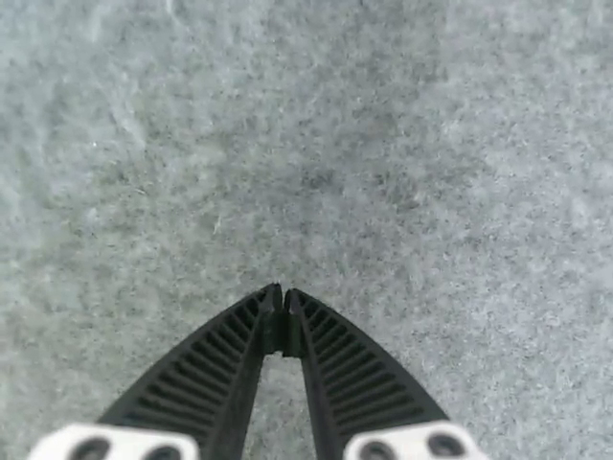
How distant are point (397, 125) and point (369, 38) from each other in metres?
0.03

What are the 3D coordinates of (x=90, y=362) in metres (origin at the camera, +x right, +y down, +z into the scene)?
(-0.070, 0.046, 0.145)

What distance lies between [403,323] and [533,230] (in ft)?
0.20

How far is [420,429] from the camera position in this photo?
0.249 ft

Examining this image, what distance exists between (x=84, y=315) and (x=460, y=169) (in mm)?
140

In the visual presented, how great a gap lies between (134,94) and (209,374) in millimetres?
97

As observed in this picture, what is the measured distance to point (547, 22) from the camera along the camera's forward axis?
16.2 cm

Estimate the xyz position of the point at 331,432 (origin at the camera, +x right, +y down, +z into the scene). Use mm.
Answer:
(5, 38, 79)

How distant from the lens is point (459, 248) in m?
0.16

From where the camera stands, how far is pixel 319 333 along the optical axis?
11.2 cm

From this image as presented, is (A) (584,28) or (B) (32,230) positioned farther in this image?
(A) (584,28)

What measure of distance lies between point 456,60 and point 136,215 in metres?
0.12

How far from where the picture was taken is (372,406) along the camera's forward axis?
0.09 meters

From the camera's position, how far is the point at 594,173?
0.17m

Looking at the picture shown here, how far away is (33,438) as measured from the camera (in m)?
0.14

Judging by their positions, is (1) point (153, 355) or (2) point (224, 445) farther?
(1) point (153, 355)

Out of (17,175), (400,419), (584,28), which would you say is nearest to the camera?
(400,419)

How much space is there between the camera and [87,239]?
0.14 meters

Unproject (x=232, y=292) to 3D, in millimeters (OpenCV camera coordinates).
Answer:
(-24, 23, 150)

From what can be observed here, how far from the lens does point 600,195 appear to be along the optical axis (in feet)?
0.55

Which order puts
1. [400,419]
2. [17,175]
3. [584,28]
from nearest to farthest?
1. [400,419]
2. [17,175]
3. [584,28]

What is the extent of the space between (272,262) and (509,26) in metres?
0.12

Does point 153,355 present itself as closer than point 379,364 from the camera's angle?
No
